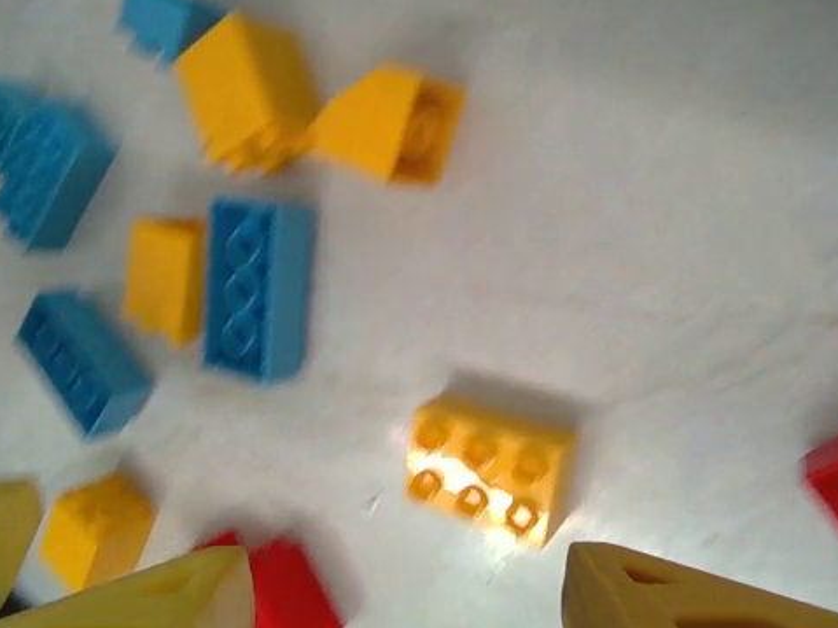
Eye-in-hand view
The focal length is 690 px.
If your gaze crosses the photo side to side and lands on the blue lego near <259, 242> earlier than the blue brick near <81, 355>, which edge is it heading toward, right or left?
left

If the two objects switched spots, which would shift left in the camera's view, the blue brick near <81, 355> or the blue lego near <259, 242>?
the blue lego

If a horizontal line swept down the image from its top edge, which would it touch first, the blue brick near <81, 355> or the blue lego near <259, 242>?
the blue lego

